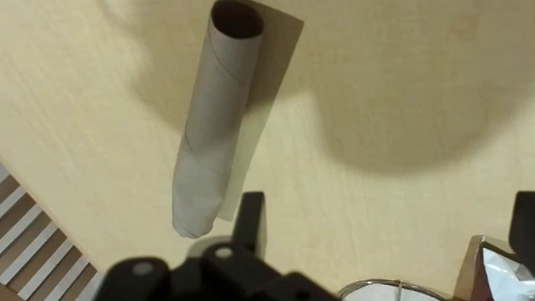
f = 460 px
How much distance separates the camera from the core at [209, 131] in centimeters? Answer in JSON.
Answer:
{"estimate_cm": 38.1}
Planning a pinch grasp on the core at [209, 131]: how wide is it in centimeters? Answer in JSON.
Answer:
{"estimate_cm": 4.3}
